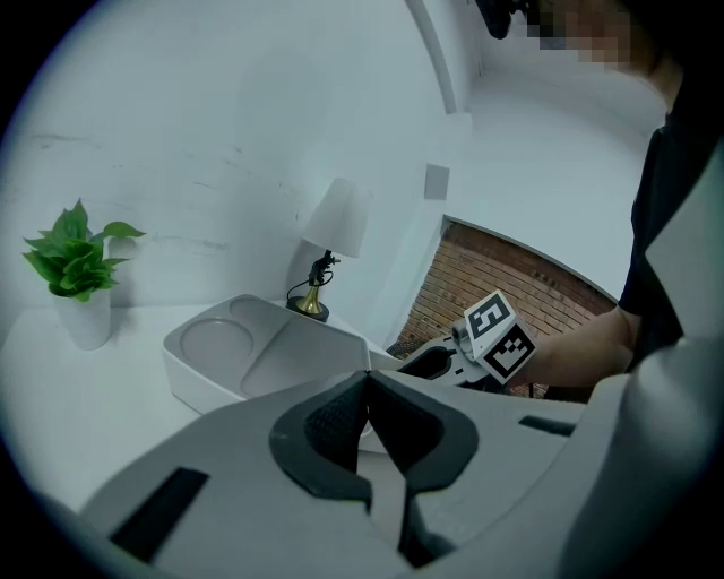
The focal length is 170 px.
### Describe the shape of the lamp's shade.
A tapered cone with a cut-off top

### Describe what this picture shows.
A gripper's dark jaws are in front of a pale compartmented tray on a white table with a potted plant and a lamp, while a person at the right holds a device with black-and-white markers.

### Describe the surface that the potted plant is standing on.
It stands on a plain white tabletop against a pale wall.

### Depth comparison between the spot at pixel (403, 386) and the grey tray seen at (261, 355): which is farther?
the grey tray seen at (261, 355)

